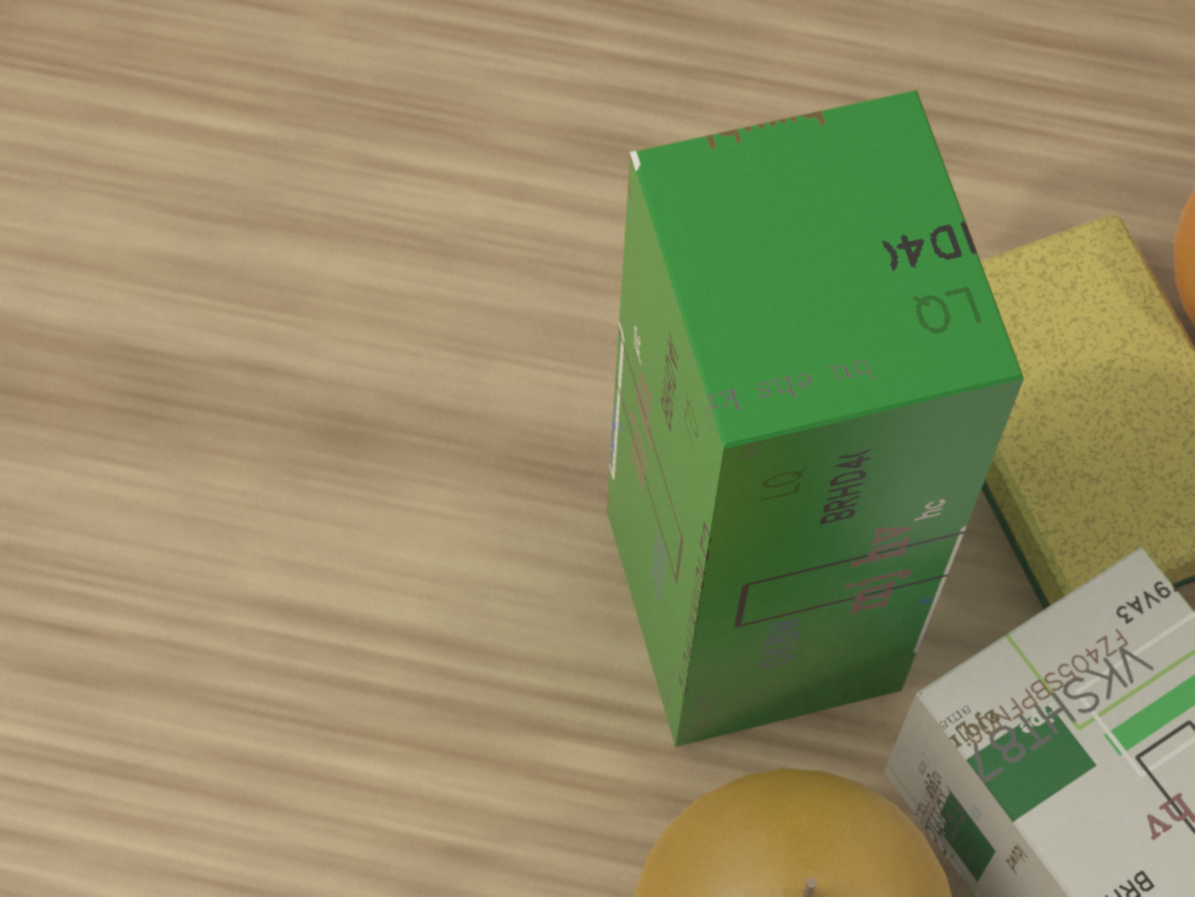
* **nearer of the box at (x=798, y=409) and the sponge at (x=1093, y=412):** box
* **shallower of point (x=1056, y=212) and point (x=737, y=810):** point (x=737, y=810)
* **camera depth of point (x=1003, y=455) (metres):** 0.74
